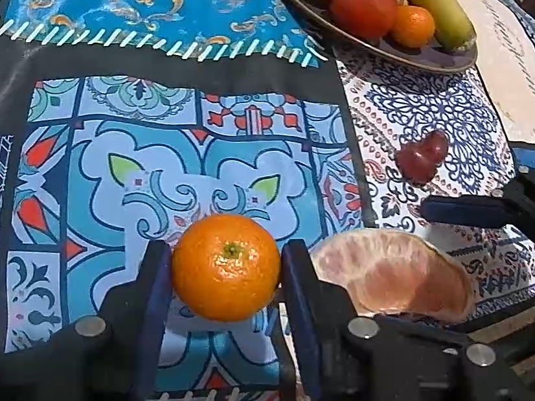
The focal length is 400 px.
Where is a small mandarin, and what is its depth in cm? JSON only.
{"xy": [226, 274], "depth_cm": 10.7}
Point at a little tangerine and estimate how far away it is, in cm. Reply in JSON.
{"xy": [412, 25], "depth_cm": 26.3}
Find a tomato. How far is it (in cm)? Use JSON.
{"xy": [364, 4], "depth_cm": 24.1}
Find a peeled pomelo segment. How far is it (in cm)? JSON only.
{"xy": [390, 274], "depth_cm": 17.2}
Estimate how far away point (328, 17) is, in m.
0.279
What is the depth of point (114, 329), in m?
0.078
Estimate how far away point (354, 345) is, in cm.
7.1
